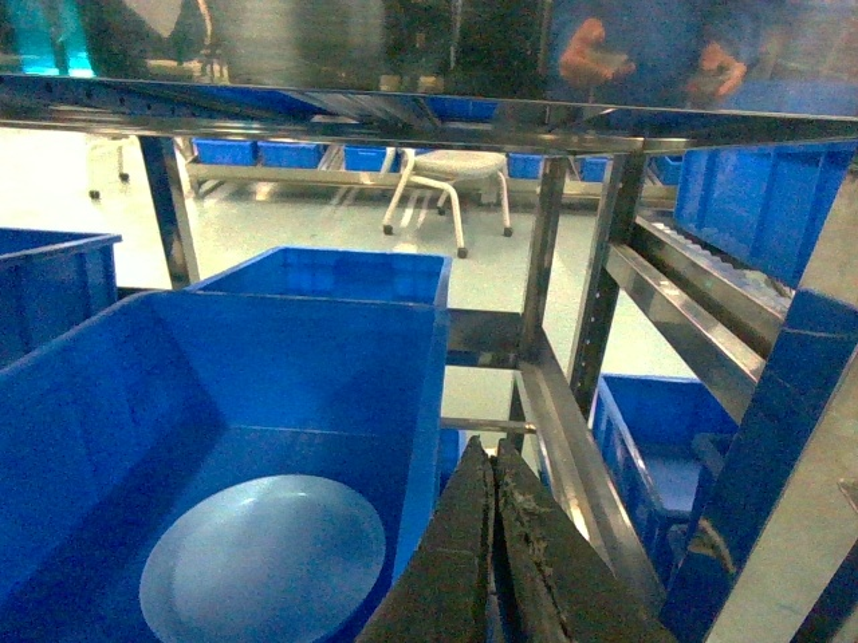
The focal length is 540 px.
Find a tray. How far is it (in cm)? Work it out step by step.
Location: (264, 557)
Endpoints: (148, 558), (385, 558)
Apparent size = 385 - 148 = 237 px
Real size ≈ 18.8 cm
Depth = focal length × real size / apparent size = 540 × 18.8 / 237 = 42.8 cm
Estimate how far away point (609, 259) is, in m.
0.88
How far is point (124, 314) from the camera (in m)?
0.53
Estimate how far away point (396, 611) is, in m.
0.06
